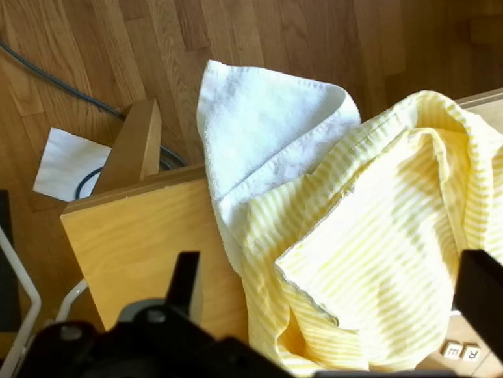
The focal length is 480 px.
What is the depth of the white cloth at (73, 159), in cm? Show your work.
Real size ≈ 16.0 cm
Edges: (61, 199), (81, 137)
Size in the image = √((81 - 61)² + (199 - 137)²) = 65 px
Distance = focal length · real size / size in the image = 480 · 16.0 / 65 = 118.2 cm
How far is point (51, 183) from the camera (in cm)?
112.9
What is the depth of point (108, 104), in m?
1.090
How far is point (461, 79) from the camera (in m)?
1.202
